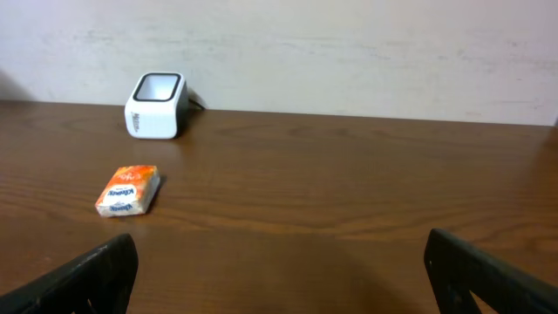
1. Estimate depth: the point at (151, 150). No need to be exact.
18 inches
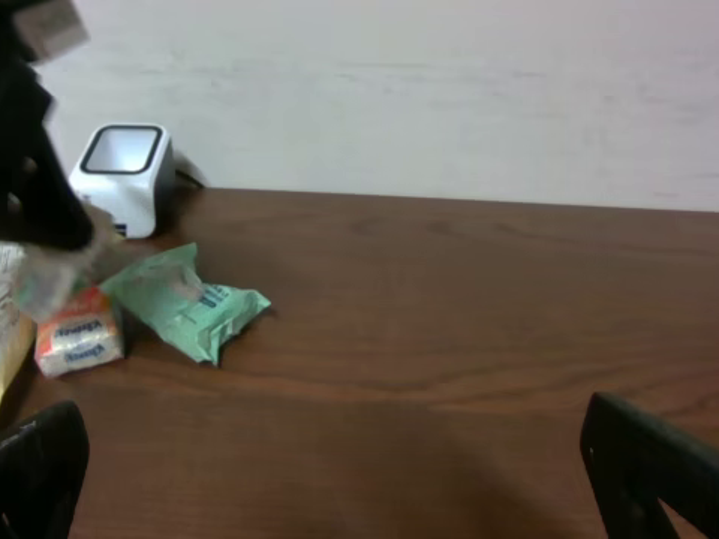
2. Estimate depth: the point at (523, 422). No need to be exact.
12 inches
